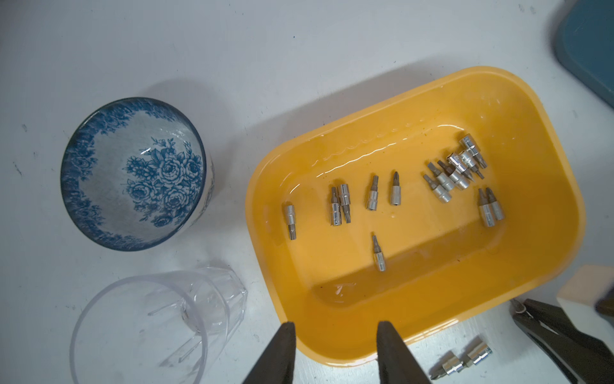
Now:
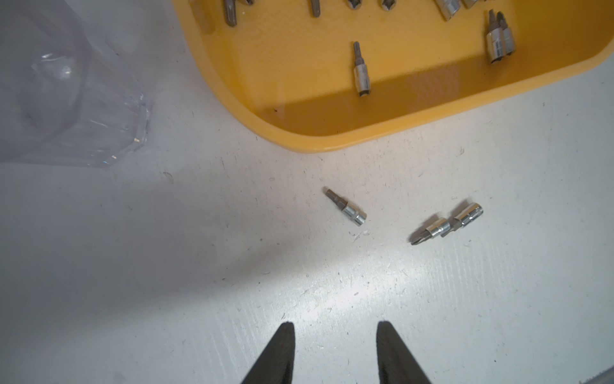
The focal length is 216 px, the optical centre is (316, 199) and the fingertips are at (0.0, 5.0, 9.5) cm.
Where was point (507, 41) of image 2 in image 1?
[496, 212]
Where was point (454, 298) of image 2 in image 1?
out of view
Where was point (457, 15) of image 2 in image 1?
[453, 197]
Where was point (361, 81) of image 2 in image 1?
[379, 265]
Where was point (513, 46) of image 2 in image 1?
[502, 215]
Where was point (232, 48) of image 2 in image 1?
[291, 251]
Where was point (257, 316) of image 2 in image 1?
out of view
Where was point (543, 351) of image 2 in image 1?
out of view
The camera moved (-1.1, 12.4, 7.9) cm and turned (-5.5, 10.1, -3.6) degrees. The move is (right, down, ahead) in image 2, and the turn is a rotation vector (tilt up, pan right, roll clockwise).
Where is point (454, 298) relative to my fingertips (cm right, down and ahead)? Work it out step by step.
Match in image 1: out of view, so can't triangulate
Estimated depth: about 18.7 cm
Right of the camera: about 11.9 cm
Down from the camera: about 8.1 cm
From the fingertips = (right, down, depth) - fingertips = (11.9, 8.1, 18.7) - (0.0, 5.0, 9.5) = (11.9, 3.1, 9.2) cm
Between the fingers? no
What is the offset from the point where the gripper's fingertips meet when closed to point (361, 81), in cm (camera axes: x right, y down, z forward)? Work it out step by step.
Match in image 1: (379, 265)
Lens distortion: small, but non-square pixels can throw off triangulation
Estimated depth: about 16.0 cm
Right of the camera: about 3.4 cm
Down from the camera: about -8.2 cm
From the fingertips = (right, down, depth) - fingertips = (3.4, -8.2, 16.0) - (0.0, 5.0, 9.5) = (3.4, -13.2, 6.5) cm
Between the fingers? no
